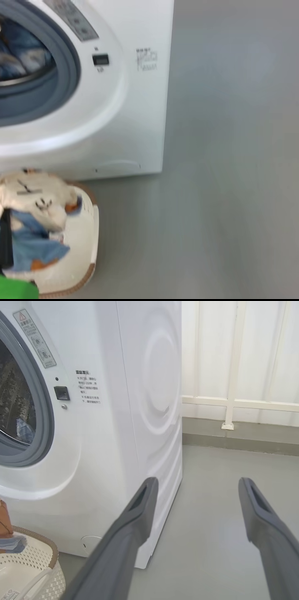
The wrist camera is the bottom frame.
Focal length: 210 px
Pick the farther one: point x=286, y=345 or point x=59, y=585.
[A] point x=59, y=585
[B] point x=286, y=345
-> B
Say the depth of point x=219, y=415.
[A] 45.4 inches
[B] 95.7 inches
[C] 424.9 inches
[D] 201.7 inches
-> A
What's the range from the camera to point x=58, y=414?
[A] 14.4 inches
[B] 44.9 inches
[C] 25.4 inches
-> A
If I'm looking through this camera, how far away is point x=242, y=408?
[A] 43.8 inches
[B] 92.6 inches
-> A
Determine whether point x=47, y=507 is located at a distance greater than 37 inches from the camera.
[A] No
[B] Yes
-> A
Check: point x=31, y=445 nearer than 39 inches to camera?
[A] No
[B] Yes
-> B
